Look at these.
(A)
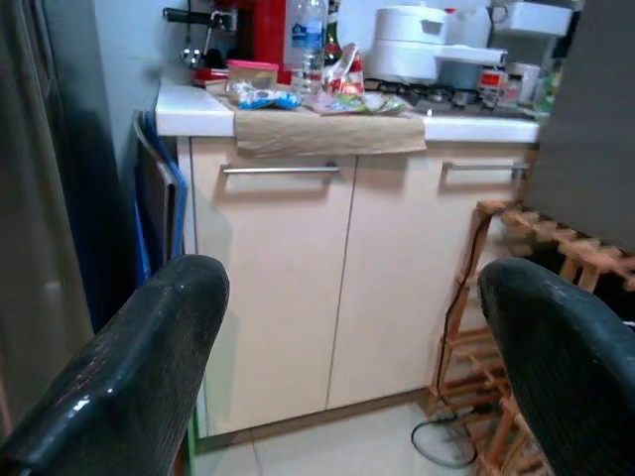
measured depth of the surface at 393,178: 76.4 cm
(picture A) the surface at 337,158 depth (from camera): 69.9 cm
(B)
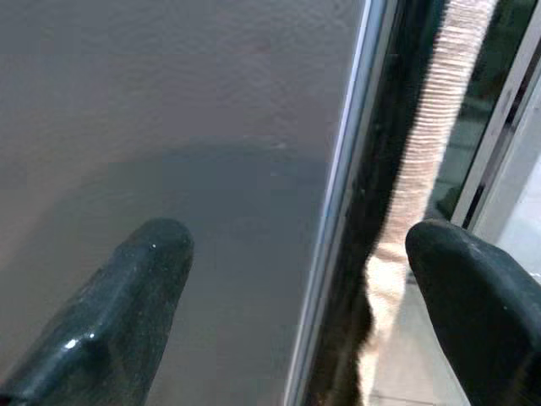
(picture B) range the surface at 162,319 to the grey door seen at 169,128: 8.4 cm
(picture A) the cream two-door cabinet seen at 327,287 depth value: 81.8 cm
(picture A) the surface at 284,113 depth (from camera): 62.6 cm
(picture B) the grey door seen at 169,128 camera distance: 13.7 cm
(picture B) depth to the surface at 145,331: 6.7 cm
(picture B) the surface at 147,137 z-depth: 13.9 cm
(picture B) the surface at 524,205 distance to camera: 117.7 cm
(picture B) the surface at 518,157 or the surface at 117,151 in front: the surface at 117,151
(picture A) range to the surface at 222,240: 68.5 cm
